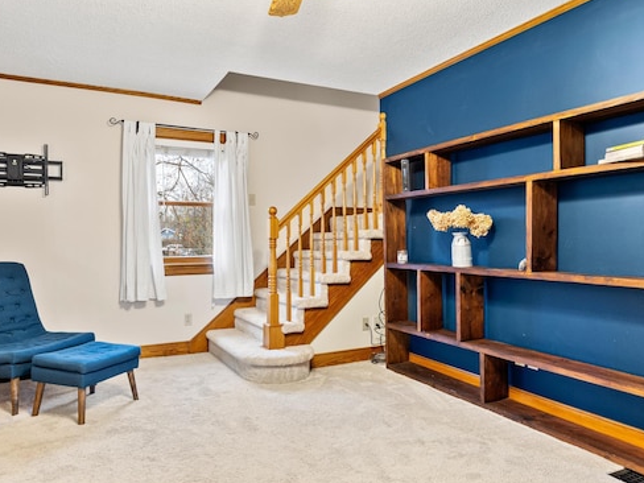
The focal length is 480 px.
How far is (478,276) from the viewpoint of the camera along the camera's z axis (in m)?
3.57

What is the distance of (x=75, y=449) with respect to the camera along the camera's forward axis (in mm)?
2609

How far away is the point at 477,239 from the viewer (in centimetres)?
371

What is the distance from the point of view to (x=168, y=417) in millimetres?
3100

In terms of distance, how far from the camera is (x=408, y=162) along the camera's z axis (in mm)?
4152

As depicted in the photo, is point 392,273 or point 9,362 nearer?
point 9,362

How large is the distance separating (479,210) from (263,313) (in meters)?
2.28

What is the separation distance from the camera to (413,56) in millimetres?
3858

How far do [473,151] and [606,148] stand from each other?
1.05 m

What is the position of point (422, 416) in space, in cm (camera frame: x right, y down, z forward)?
(65, 113, 314)

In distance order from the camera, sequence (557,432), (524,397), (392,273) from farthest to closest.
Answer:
(392,273) → (524,397) → (557,432)

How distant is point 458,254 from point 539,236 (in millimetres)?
659

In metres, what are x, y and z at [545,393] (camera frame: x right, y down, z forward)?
(1.46, 1.00, 3.19)

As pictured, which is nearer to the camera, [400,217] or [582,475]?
[582,475]

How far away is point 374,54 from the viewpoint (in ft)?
12.5

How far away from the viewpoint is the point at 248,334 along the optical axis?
15.3ft

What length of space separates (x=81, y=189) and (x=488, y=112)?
362 cm

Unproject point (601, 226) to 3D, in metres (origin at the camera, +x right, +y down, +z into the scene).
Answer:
(1.62, -0.09, 2.84)

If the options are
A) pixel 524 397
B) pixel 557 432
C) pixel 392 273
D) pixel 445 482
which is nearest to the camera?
pixel 445 482

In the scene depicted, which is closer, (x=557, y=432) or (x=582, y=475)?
(x=582, y=475)

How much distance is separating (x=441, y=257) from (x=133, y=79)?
10.3 feet

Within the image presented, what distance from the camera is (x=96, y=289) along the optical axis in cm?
451

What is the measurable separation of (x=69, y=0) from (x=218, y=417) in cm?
273
